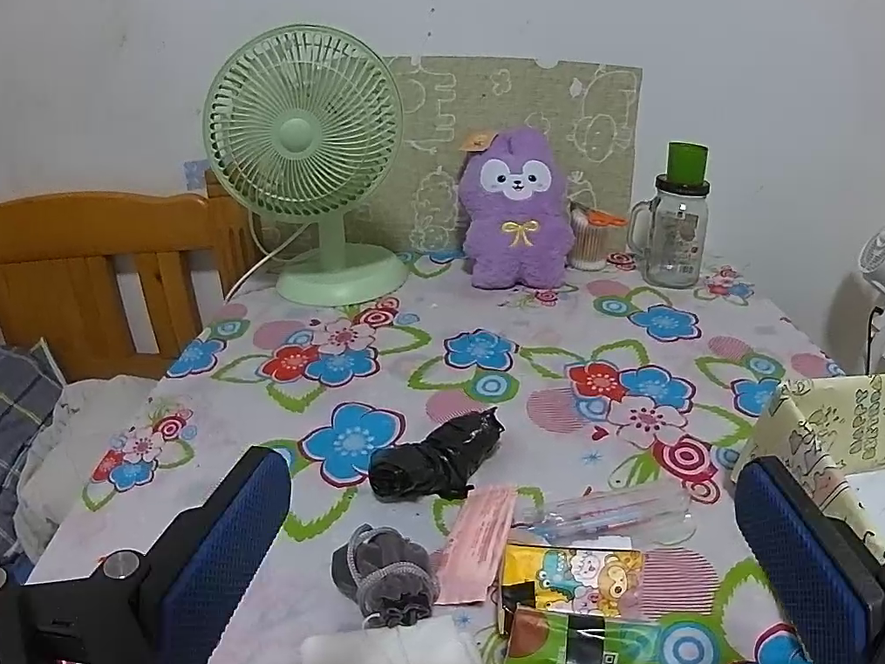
(1) Is the claim 'the purple plush toy is nearer the camera than the pink packet at pixel (467, 572)' true?
Solution: No
(2) Imagine walking toward the camera from a point far beyond both objects along its line of sight. Which would you reach first, the pink packet at pixel (467, 572) or the purple plush toy?
Solution: The purple plush toy
